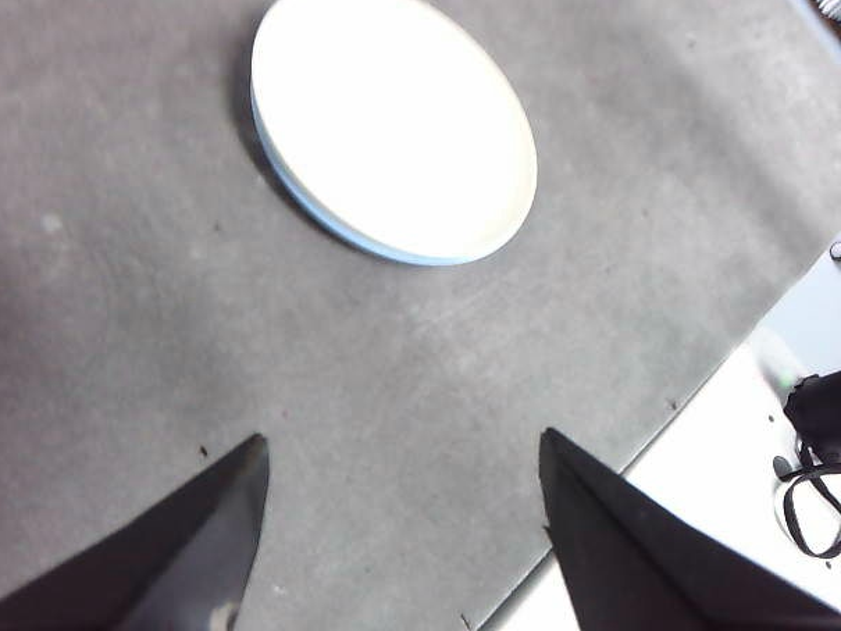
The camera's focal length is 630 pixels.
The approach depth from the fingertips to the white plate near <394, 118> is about 35.9 centimeters.
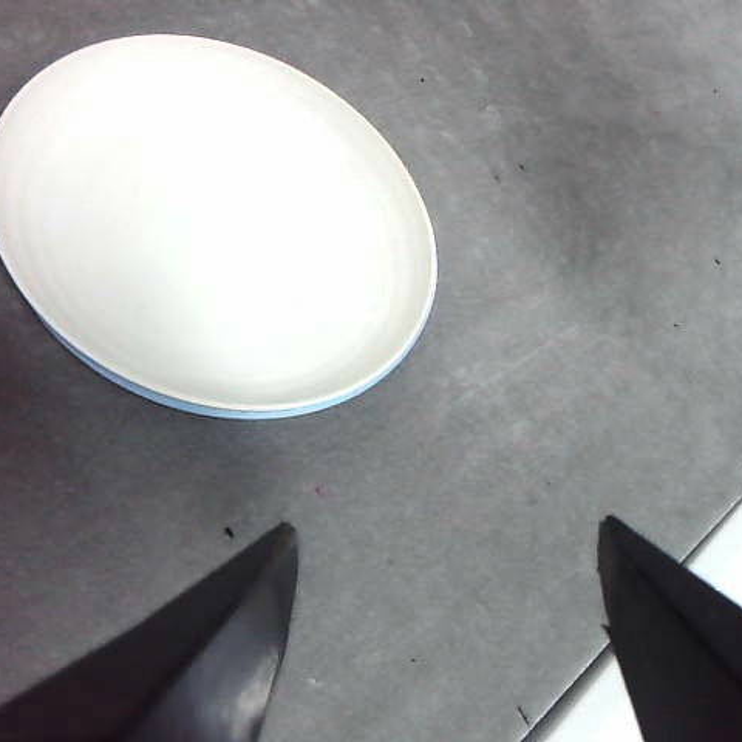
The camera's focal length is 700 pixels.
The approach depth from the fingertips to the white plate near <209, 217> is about 25.7 centimeters.
